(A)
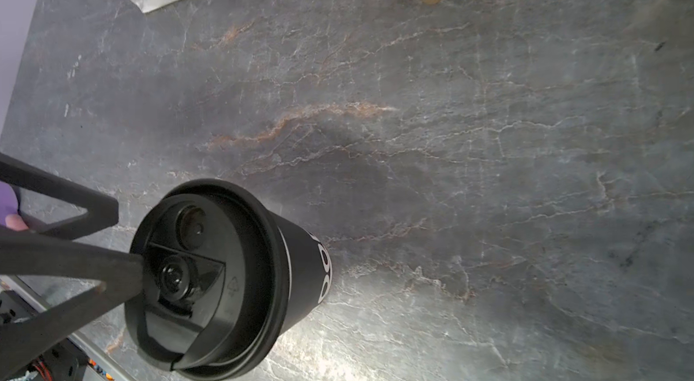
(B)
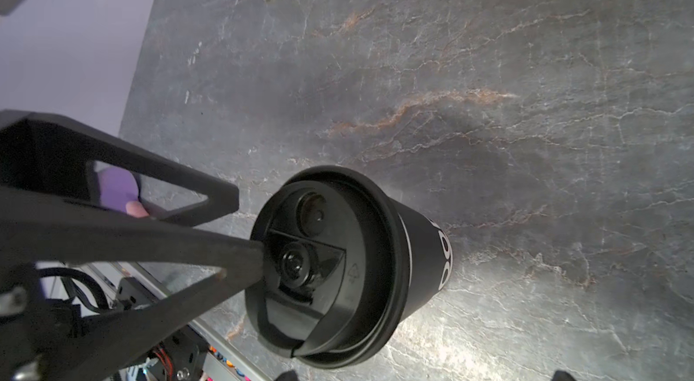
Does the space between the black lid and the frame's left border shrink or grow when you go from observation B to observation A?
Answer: Shrink.
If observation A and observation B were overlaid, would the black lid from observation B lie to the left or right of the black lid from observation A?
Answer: Right.
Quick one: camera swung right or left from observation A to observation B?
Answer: Left.
